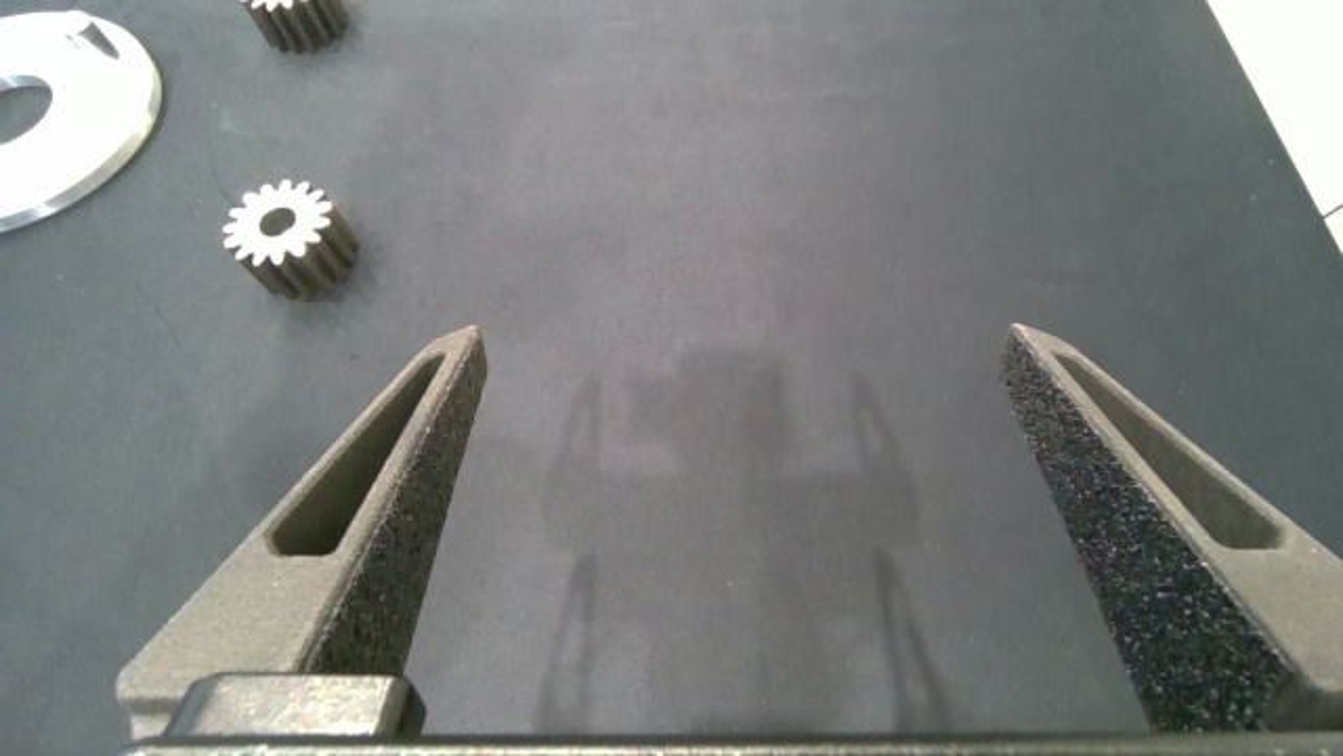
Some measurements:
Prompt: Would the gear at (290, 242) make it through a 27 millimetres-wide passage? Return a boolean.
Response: False

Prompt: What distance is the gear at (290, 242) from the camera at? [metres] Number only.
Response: 0.263

